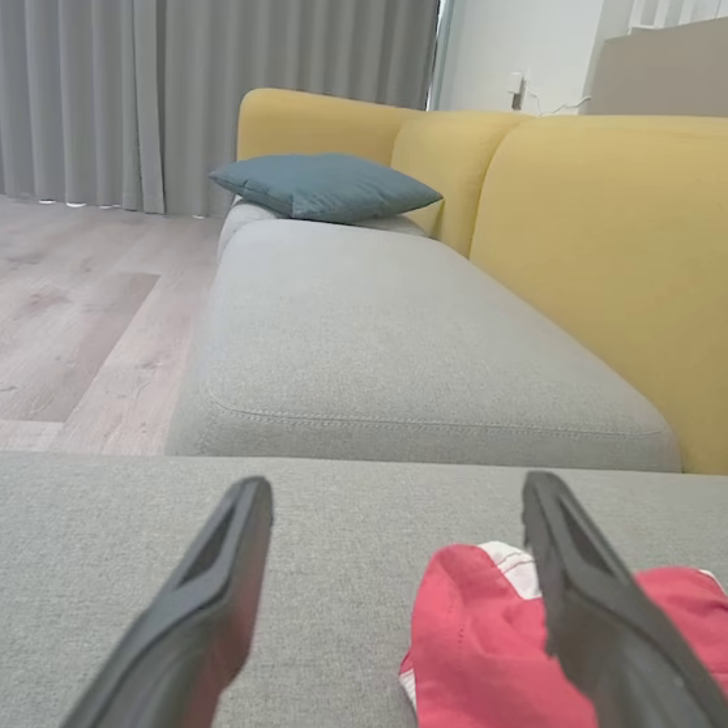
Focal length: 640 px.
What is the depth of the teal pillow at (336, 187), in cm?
177.7
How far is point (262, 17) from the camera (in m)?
3.15
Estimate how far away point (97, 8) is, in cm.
299.6
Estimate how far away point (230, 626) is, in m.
0.08
